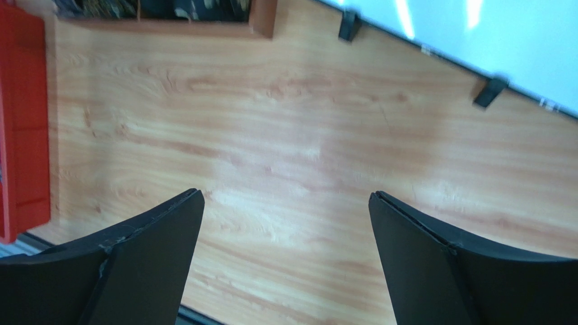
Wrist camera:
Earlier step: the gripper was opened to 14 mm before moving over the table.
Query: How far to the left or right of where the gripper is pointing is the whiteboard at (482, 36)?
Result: 0.171 m right
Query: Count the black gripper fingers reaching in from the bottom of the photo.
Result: Two gripper fingers.
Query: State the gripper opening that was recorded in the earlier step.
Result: The gripper was opened to 14 mm.
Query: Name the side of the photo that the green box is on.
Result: The box is red, not green; it's on the left.
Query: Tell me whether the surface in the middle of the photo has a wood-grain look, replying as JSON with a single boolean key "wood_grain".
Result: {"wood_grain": true}
